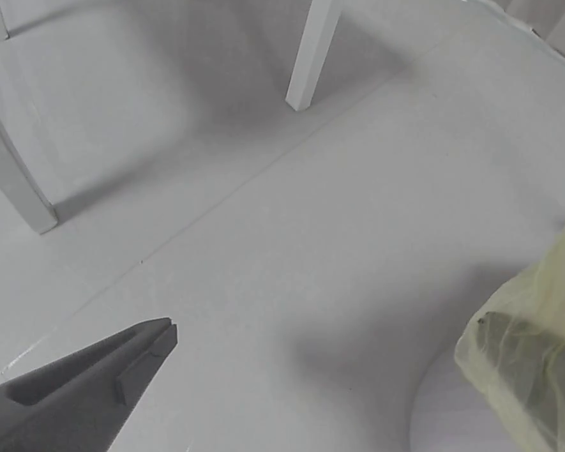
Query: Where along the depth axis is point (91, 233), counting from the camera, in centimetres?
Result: ~30.0cm.
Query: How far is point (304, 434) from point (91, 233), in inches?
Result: ~10.2in.
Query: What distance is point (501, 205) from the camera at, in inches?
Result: ~16.6in.
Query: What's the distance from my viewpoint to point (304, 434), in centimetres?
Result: ~25.9cm.
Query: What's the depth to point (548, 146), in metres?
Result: ~0.529m.
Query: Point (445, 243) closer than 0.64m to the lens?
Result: Yes.
